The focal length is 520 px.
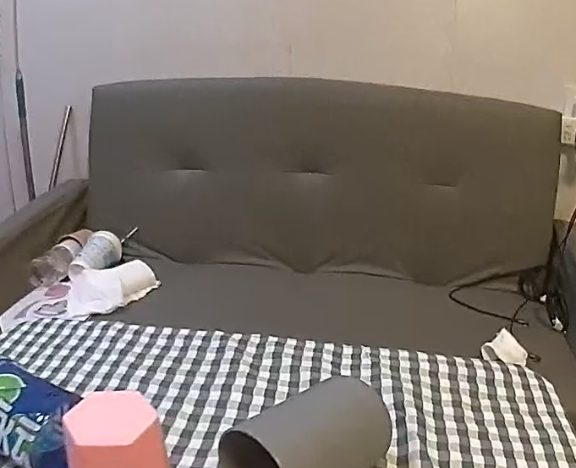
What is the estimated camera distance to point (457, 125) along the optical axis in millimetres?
1146

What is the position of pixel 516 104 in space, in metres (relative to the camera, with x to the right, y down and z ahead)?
(0.531, -0.330, 1.133)

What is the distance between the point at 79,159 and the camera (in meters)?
1.428

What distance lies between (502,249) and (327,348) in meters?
0.805

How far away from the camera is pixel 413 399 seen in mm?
417

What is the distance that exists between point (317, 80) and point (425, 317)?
0.598 metres

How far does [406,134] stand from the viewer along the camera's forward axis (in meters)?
1.167

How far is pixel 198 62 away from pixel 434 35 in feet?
1.930

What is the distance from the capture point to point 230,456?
31.2cm

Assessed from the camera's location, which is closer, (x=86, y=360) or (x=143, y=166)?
(x=86, y=360)

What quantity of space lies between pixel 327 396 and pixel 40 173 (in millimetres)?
1406

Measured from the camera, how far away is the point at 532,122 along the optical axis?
111.5 centimetres

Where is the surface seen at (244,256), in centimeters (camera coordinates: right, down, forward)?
(-10.5, 5.2, 125.5)

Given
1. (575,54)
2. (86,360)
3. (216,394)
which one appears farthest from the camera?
(575,54)

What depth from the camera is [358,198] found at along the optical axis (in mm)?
1199

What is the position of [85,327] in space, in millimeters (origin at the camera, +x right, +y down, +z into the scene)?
(-220, 95, 529)

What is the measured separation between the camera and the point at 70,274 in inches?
43.53

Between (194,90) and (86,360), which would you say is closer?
(86,360)

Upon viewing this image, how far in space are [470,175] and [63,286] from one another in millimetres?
957

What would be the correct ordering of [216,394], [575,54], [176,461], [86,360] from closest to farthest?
[176,461] < [216,394] < [86,360] < [575,54]

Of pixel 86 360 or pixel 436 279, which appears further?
pixel 436 279

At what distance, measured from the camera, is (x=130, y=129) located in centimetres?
127.4

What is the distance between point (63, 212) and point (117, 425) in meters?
1.115
